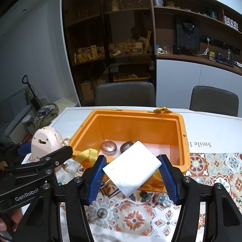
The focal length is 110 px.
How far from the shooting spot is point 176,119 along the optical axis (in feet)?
1.030

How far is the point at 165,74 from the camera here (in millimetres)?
831

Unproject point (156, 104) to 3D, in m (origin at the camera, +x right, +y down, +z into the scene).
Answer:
(0.322, -0.154, 0.999)

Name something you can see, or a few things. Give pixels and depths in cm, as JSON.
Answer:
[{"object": "patterned tile runner", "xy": [222, 167], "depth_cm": 26.7}, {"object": "flat white block", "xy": [132, 167], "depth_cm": 9.6}, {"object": "bin", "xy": [138, 114], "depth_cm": 34.9}]

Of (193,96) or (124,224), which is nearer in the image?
(124,224)

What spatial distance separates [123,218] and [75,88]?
4.081 ft

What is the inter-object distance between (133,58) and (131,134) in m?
1.290

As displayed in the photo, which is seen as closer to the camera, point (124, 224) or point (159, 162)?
point (159, 162)

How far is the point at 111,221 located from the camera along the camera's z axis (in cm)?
22.1

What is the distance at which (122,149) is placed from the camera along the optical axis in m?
0.377

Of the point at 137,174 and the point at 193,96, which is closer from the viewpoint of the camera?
the point at 137,174

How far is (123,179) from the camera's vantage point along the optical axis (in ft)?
0.300

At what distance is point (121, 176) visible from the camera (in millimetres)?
93

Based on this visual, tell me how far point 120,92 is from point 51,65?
1.416 m

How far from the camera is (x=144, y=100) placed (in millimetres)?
671

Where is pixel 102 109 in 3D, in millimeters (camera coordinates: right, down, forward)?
(-65, -40, 392)

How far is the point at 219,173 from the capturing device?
0.254 metres

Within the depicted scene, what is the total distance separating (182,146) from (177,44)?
1199 mm
